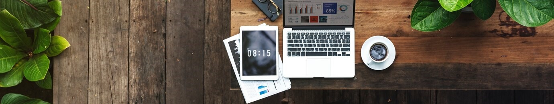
Q: I want to know how far the white saucer is from the camera. Give it in m. Just the number.
A: 1.70
Q: How far does the camera sit from the laptop keyboard? Give it in m. Just the number.
A: 1.73
Q: Find the distance between pixel [365, 27] and the camera. Give it in m. Just the number.
A: 1.73
